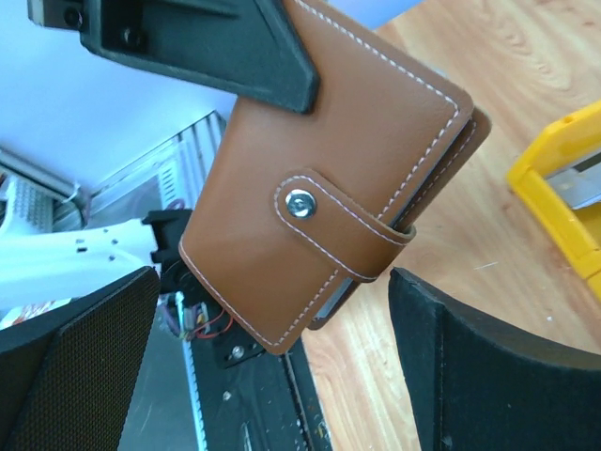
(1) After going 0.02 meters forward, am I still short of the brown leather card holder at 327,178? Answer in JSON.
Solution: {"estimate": false}
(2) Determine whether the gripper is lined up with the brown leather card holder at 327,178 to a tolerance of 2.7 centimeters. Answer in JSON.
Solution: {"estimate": false}
